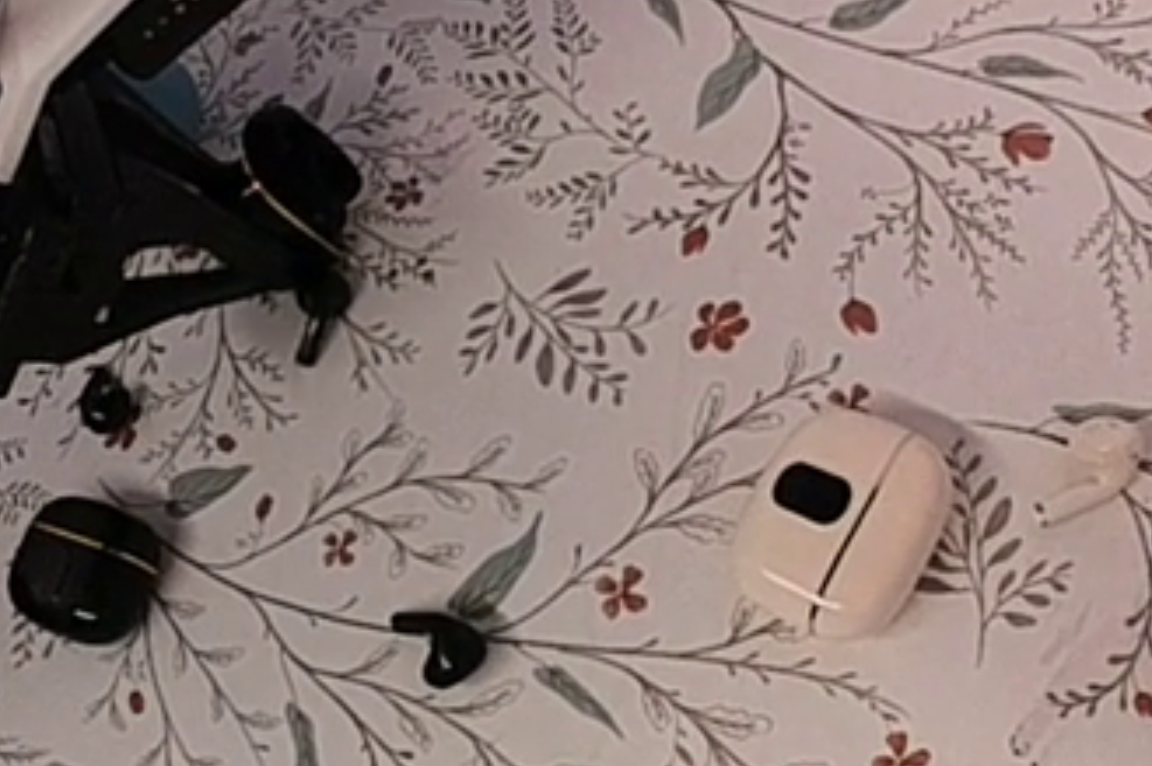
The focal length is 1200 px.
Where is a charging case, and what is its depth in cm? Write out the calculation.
Location: (842, 526)
Endpoints: (791, 625), (892, 424)
Size in the image = √((892 − 791)² + (625 − 424)²) = 225 px
Actual size ≈ 5.2 cm
Distance = focal length × actual size ÷ size in the image = 1200 × 5.2 ÷ 225 = 27.7 cm
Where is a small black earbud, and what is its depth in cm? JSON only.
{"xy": [453, 641], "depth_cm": 29.9}
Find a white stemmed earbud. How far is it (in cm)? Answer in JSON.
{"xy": [1108, 445], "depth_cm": 24.8}
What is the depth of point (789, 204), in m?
0.332
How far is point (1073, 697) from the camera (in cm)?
23.5
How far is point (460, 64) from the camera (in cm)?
42.3
